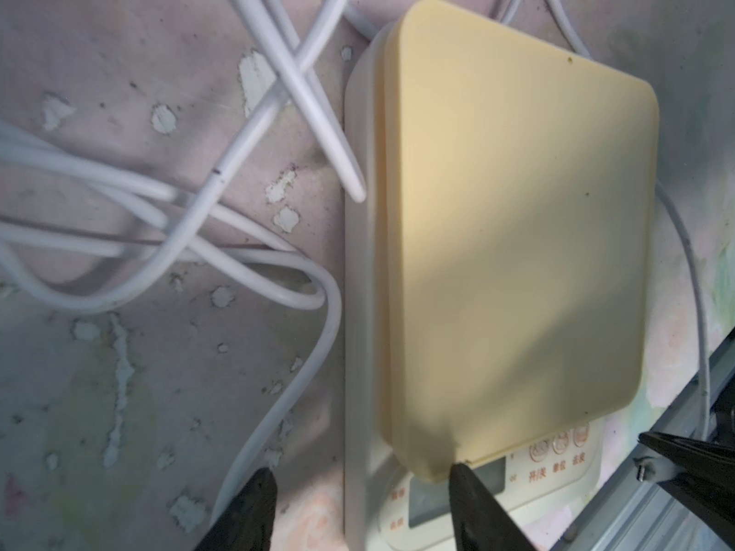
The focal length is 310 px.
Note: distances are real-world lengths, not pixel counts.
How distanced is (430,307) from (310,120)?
2.11 inches

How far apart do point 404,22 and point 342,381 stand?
101mm

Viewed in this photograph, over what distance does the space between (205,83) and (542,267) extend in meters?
0.117

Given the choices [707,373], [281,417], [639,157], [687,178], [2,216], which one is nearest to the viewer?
[2,216]

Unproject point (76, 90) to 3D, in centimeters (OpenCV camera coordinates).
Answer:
(-7.1, -4.2, 7.6)

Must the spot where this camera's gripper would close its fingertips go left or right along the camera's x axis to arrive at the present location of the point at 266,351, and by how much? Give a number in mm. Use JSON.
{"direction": "left", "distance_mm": 31}

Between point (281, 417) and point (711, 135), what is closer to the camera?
point (281, 417)

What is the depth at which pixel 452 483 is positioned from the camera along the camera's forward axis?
0.085 meters

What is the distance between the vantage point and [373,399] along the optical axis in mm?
93

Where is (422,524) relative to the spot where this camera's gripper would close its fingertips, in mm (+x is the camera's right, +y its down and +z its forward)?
(21, 26, 12)

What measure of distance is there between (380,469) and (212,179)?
0.305 ft

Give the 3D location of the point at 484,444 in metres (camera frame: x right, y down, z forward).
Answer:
(0.038, 0.052, 0.099)

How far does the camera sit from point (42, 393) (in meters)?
0.074

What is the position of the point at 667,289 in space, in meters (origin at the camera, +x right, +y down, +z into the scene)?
(0.202, 0.009, 0.212)

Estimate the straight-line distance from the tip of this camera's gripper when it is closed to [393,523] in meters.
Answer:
0.025

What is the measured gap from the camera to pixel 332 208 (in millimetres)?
105

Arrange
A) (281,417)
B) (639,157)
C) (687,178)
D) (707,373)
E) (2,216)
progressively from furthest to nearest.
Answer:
(707,373)
(687,178)
(639,157)
(281,417)
(2,216)

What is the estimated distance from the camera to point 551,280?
0.110 meters

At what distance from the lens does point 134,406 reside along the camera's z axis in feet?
0.269

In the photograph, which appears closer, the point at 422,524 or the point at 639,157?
the point at 422,524

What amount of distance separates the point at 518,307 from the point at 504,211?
0.098ft

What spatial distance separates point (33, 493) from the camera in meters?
0.073

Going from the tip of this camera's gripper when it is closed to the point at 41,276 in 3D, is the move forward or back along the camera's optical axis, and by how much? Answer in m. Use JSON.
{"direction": "back", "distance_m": 0.018}

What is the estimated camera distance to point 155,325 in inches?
3.31

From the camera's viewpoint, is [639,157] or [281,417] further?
[639,157]

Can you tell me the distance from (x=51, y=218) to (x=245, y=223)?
0.044 m

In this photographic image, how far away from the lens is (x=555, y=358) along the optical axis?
0.113 meters
